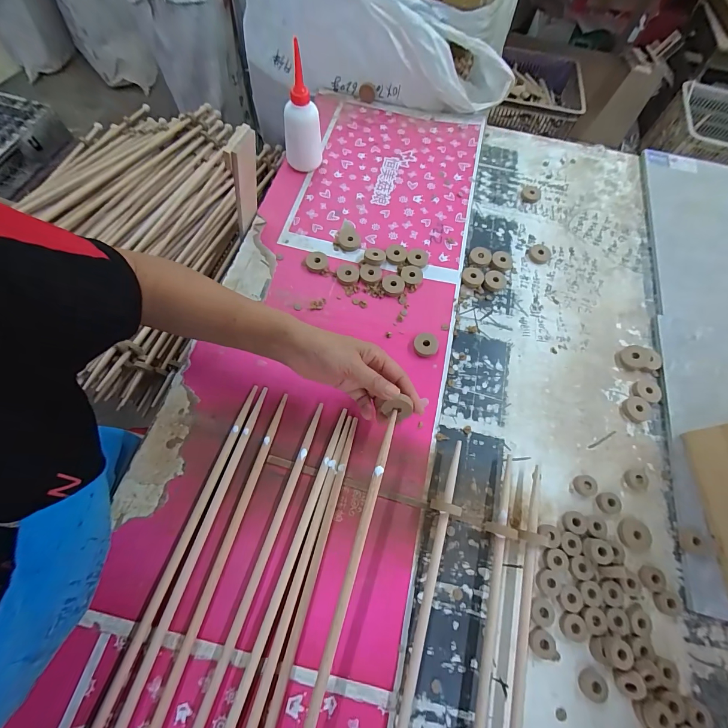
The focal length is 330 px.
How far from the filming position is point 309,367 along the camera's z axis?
0.383 meters

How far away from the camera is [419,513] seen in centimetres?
40.1

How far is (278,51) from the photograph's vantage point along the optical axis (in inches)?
26.28

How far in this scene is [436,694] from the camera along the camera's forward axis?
1.099 feet

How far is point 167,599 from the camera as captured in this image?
350 mm

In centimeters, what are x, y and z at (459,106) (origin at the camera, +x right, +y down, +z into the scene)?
(19.1, -51.5, 66.7)

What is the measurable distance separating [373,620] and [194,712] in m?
0.185

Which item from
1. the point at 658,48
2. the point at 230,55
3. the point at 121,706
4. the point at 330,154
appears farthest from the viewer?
the point at 658,48

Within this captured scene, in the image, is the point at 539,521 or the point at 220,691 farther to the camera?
the point at 539,521

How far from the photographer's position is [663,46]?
4.669 feet

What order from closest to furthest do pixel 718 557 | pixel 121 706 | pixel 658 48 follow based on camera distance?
pixel 121 706 → pixel 718 557 → pixel 658 48

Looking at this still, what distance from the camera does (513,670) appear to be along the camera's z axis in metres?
0.348

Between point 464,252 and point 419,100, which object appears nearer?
point 464,252

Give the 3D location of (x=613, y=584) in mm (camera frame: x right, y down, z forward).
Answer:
(285, 251, 379)

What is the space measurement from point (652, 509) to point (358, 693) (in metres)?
0.403

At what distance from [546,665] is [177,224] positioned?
3.124ft

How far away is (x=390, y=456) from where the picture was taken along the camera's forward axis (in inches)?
16.53

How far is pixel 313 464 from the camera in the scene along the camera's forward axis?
41.2 centimetres

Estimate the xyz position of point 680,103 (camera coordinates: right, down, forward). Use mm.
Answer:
(1257, -1033, 1323)

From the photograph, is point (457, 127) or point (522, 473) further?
point (457, 127)

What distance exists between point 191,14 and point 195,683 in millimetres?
1637

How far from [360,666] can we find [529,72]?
2.038 m

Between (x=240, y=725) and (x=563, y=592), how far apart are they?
1.167ft
